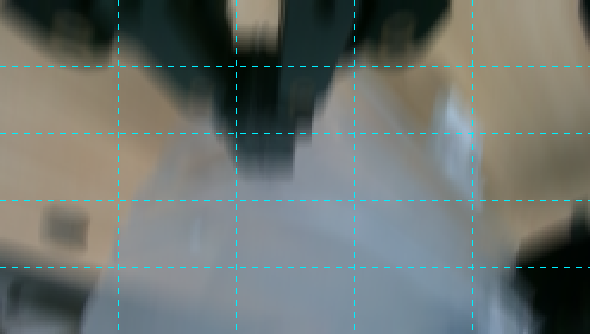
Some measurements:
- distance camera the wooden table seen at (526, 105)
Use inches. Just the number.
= 11.7
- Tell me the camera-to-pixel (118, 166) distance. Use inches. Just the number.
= 11.9
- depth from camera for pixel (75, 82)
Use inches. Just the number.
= 9.6
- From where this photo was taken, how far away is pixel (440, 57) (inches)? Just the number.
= 10.2
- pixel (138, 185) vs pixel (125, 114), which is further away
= pixel (138, 185)
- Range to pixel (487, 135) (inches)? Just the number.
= 12.6
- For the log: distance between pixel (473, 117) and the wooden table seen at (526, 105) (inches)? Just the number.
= 2.0
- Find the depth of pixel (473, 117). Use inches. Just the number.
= 11.9
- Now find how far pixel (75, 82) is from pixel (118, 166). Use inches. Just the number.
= 3.5
